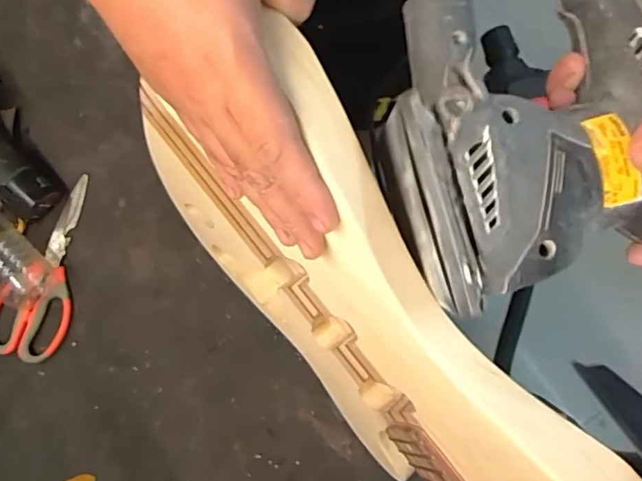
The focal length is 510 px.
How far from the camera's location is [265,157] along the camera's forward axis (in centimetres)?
24.4

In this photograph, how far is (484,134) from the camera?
25.2cm

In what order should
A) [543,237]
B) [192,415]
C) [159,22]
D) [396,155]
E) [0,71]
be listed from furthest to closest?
[0,71]
[192,415]
[396,155]
[543,237]
[159,22]

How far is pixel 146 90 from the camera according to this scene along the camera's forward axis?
0.39m

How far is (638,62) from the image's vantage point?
0.27 m

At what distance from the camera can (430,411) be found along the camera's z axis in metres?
0.32

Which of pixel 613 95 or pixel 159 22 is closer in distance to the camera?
pixel 159 22

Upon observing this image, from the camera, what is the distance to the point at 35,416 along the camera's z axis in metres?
0.50

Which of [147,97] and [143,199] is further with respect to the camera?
[143,199]

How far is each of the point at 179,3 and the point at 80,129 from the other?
1.325 ft

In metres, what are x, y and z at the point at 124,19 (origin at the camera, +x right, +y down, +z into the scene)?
(-0.096, -0.107, 0.241)

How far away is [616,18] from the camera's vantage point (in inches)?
10.84

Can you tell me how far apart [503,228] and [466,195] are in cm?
2.3

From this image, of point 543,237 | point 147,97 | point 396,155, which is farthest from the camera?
point 147,97

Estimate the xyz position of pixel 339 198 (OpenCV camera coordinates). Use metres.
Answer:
(0.008, -0.021, 0.259)

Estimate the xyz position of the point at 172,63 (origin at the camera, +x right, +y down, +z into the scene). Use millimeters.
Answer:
(-72, -85, 240)

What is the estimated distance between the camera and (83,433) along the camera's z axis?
497 millimetres

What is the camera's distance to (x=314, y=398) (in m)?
0.52

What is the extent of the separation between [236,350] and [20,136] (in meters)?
0.34

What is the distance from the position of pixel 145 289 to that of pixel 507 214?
403mm

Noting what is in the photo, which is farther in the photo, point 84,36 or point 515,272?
point 84,36

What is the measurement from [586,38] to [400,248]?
15.5 centimetres

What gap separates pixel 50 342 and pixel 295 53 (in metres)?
0.42
